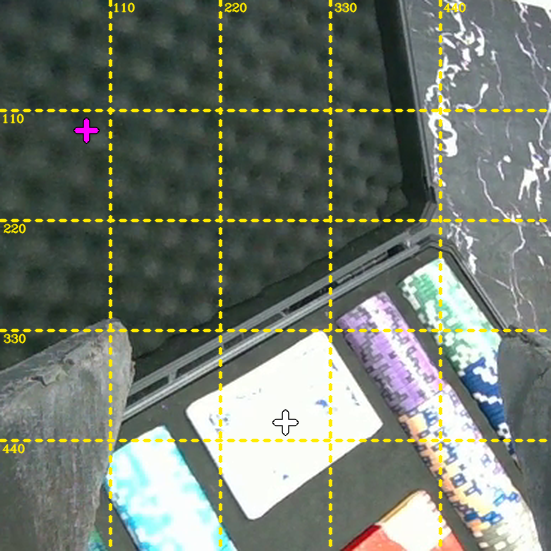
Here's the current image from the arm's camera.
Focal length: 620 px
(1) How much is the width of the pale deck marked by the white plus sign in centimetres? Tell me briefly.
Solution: I'd estimate 8.8 cm.
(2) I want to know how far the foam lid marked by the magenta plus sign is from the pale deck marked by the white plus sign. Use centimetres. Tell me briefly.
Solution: I'd say 18.1 cm.
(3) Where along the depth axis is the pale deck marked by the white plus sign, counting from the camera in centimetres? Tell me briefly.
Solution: Depth: 33.4 cm.
